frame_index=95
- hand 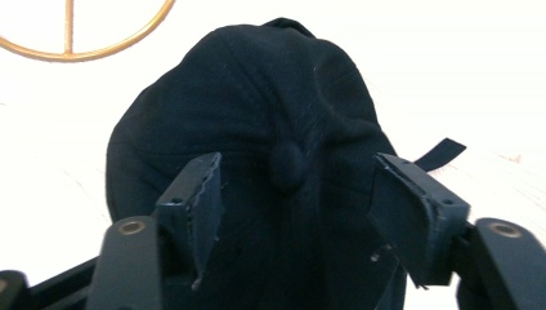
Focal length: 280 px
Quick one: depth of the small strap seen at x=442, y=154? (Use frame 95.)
Roughly 21.9 centimetres.
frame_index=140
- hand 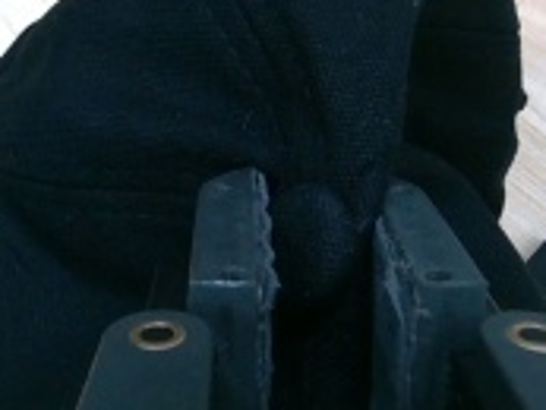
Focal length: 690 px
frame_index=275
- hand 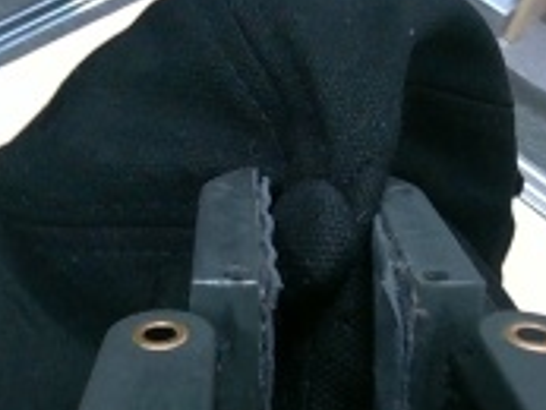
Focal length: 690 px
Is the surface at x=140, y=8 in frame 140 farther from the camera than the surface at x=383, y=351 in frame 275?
Yes.
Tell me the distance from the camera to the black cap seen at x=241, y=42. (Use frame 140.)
Roughly 11.1 centimetres.
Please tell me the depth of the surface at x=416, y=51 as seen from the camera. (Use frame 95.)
Roughly 23.3 centimetres.
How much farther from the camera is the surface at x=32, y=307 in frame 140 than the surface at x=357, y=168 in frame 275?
2.9 centimetres.
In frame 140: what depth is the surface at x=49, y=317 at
Roughly 13.0 centimetres.
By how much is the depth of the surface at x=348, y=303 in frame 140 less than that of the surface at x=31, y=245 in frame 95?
7.6 centimetres.
